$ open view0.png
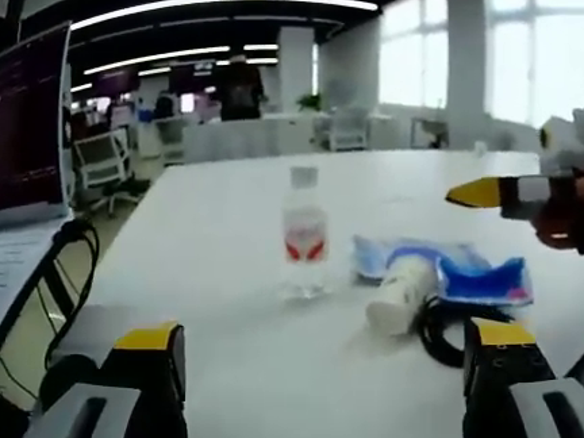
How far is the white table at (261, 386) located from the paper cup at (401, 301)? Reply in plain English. Around 17.0cm, point to point.
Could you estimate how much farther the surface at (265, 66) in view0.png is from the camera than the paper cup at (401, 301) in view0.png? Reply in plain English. The gap is 527.2cm.
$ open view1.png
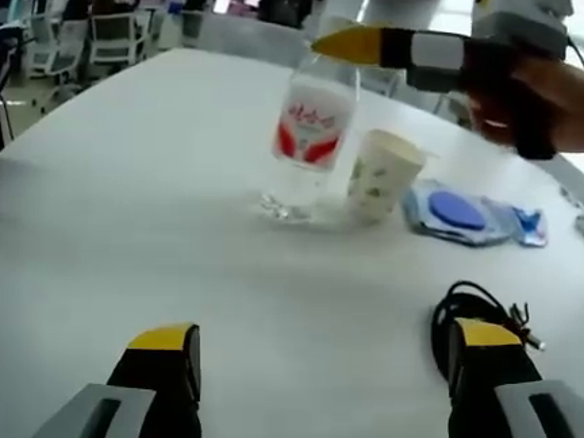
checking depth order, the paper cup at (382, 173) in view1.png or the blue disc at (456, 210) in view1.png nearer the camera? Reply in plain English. The paper cup is closest.
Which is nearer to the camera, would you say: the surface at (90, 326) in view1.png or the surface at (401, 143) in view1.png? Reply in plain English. Going with the surface at (90, 326) in view1.png.
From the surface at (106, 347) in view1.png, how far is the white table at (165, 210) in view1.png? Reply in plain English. About 12.9cm apart.
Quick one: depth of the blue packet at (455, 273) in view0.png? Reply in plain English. It's roughly 32.7cm from the lens.
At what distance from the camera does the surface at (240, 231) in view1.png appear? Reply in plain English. Roughly 23.3cm.
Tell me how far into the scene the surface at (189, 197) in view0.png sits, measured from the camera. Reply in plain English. About 77.2cm from the camera.
